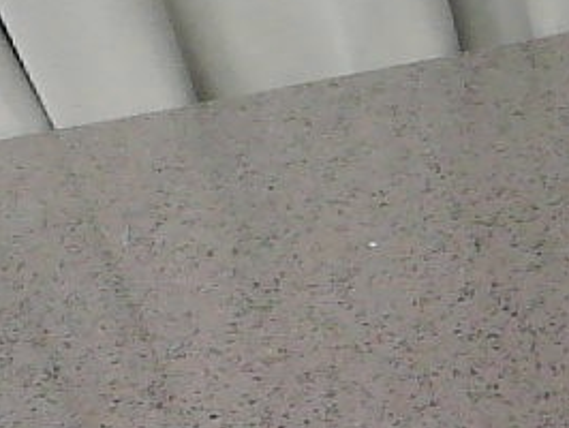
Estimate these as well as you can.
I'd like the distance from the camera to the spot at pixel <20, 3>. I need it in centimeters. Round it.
Close to 63 centimeters.
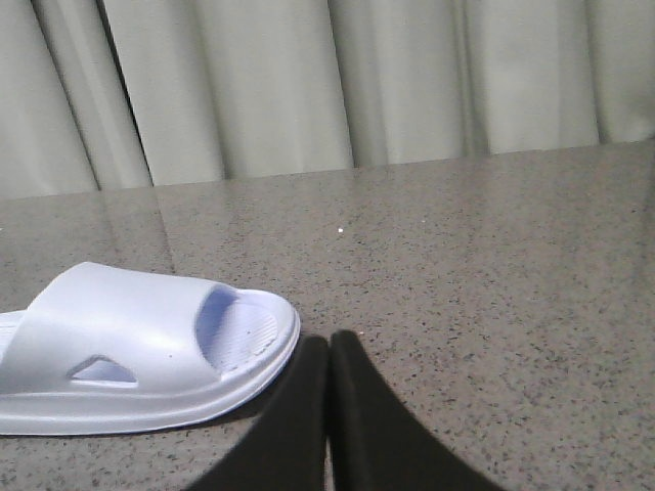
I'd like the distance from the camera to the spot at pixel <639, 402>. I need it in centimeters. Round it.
Close to 22 centimeters.
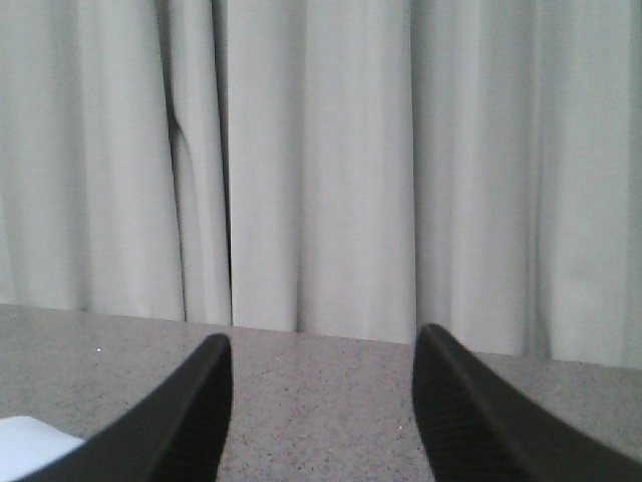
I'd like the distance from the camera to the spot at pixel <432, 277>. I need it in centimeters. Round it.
Close to 66 centimeters.
